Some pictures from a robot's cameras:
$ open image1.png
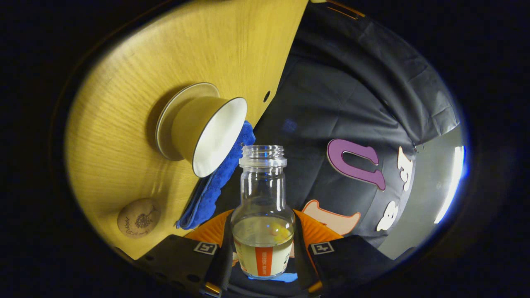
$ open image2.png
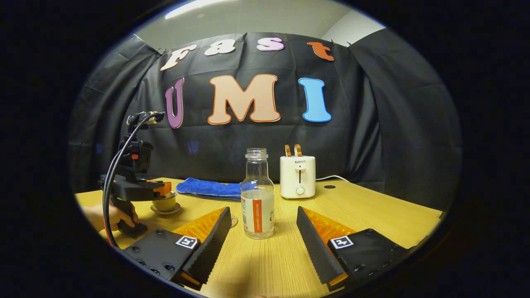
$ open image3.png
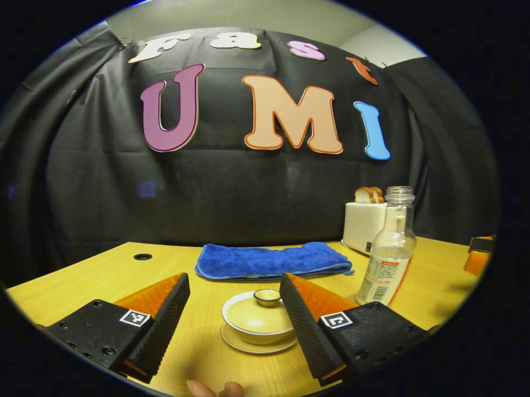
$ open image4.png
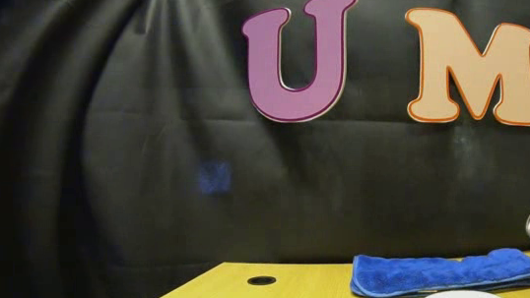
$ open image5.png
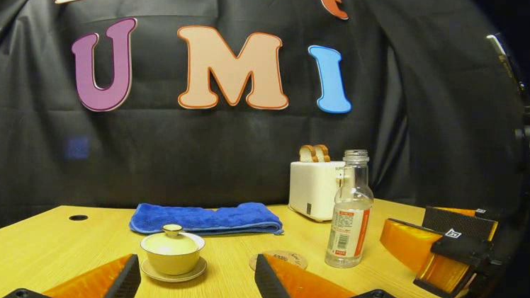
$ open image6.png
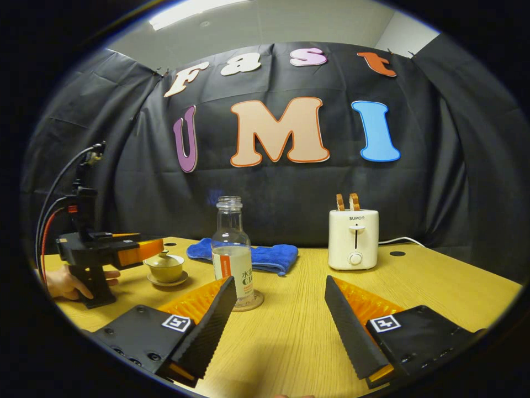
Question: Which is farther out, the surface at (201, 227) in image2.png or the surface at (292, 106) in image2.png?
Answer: The surface at (292, 106) in image2.png.

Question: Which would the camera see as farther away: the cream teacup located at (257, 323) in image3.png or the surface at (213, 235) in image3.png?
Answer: The surface at (213, 235) in image3.png.

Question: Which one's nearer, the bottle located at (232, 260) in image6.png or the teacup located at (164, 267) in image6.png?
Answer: The bottle.

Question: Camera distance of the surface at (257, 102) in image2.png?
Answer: 0.664 meters.

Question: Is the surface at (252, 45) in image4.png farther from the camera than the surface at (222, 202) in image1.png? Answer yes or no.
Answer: Yes.

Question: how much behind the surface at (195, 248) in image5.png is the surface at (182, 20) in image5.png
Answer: 0.344 meters.

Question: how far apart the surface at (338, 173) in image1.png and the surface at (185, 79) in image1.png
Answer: 0.620 meters.

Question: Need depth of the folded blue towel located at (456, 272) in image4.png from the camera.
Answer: 0.360 meters.

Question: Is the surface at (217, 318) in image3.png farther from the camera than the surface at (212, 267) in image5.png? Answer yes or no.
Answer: No.

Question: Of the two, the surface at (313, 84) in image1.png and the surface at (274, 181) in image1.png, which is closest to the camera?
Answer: The surface at (274, 181) in image1.png.

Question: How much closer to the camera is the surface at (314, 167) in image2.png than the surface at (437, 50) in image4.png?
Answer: 0.105 meters.

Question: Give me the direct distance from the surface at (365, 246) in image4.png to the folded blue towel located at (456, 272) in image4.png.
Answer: 0.258 meters.

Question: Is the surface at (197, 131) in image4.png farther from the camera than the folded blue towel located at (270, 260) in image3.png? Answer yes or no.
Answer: Yes.

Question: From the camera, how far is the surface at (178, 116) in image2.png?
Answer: 0.647 meters.

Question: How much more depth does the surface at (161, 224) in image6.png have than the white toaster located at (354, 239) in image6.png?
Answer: 0.461 meters.

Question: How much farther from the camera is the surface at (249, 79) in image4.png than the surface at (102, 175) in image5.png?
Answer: 0.177 meters.

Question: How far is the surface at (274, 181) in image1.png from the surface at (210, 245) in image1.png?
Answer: 0.075 meters.

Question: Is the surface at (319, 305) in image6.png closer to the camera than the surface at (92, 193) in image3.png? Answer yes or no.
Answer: Yes.

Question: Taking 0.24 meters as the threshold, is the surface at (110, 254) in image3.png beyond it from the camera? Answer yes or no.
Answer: Yes.

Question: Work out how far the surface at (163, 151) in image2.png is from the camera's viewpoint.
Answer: 0.675 meters.

